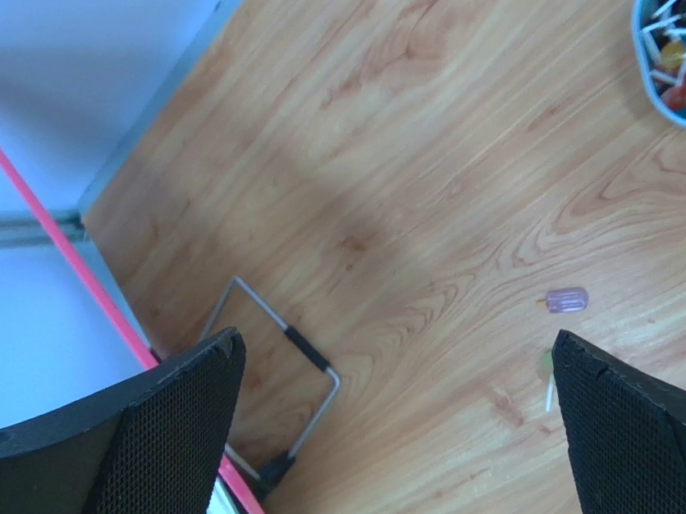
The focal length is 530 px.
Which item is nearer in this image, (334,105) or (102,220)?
(334,105)

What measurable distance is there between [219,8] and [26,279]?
1.253ft

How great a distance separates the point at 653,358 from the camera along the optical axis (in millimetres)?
336

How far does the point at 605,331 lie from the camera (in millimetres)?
351

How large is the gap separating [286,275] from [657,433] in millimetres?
433

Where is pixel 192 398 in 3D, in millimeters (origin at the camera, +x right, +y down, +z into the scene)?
(-31, 29, 113)

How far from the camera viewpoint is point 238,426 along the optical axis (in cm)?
55.7

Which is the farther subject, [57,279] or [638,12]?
[57,279]

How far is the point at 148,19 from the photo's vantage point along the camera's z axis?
1.682ft

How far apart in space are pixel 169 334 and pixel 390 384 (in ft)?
0.890

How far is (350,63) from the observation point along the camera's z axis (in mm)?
439

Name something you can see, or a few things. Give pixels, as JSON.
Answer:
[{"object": "wire stand", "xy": [304, 346]}, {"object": "red-edged board", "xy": [29, 192]}]

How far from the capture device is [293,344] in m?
0.505

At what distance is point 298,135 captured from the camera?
47.6 cm

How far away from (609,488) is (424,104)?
349 mm

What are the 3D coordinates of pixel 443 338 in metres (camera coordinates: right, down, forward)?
(0.081, 0.065, 0.420)

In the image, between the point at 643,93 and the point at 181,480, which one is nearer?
the point at 181,480

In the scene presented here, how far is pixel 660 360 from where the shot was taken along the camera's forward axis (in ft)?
1.093
